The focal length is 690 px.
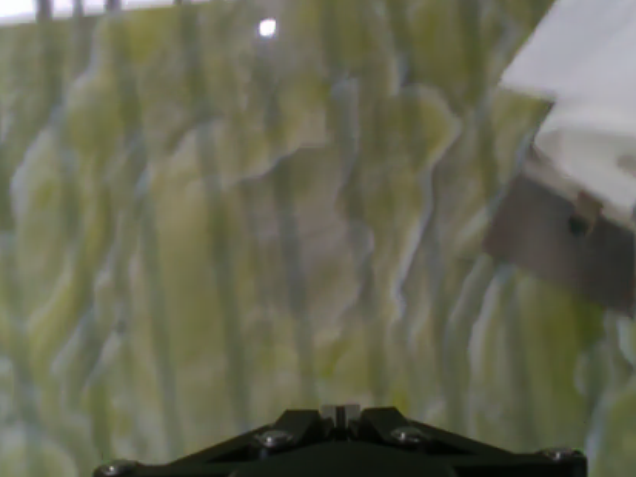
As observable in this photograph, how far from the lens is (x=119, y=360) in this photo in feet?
1.331

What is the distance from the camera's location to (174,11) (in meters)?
0.404

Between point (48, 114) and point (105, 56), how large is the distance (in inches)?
1.84

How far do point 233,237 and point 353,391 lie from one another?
112 mm

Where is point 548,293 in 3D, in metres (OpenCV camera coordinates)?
(0.131, 0.031, 0.390)

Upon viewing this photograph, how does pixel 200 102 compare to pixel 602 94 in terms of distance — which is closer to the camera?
pixel 602 94

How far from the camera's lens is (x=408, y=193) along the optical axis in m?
0.395

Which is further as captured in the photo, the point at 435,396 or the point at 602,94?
the point at 435,396

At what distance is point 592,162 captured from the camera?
328 millimetres

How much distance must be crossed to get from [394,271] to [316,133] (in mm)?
91

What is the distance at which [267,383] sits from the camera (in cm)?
40.1

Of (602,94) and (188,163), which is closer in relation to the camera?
(602,94)

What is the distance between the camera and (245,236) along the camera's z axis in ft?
1.316

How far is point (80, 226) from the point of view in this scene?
40.7 cm

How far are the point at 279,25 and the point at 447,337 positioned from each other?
8.01 inches

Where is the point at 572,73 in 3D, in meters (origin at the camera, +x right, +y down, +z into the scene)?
(0.117, -0.076, 0.315)

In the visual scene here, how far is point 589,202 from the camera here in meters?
0.387

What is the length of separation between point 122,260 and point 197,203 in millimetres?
54

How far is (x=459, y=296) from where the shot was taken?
39.4 cm

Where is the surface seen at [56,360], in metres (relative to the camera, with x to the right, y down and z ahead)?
(-0.149, 0.070, 0.408)

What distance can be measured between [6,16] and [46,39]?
27mm
